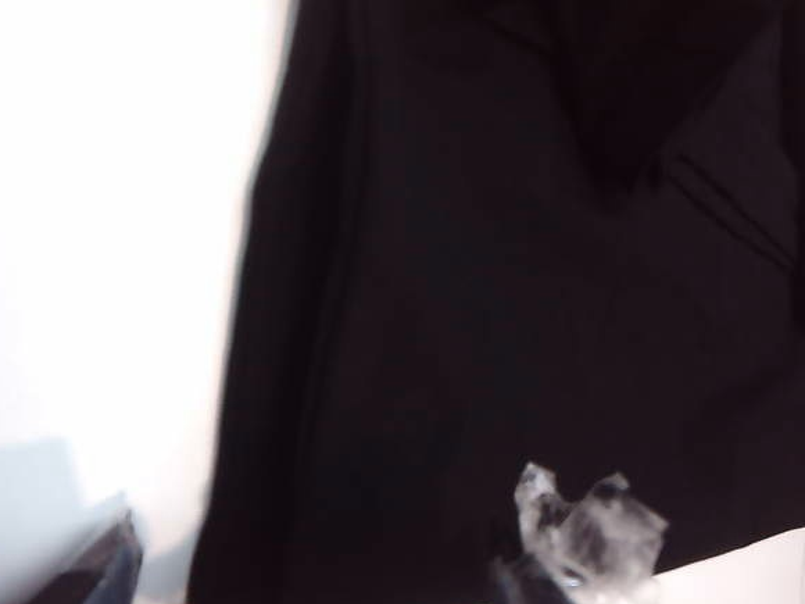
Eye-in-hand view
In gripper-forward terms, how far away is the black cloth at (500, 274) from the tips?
86 mm
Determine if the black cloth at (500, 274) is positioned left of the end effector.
no
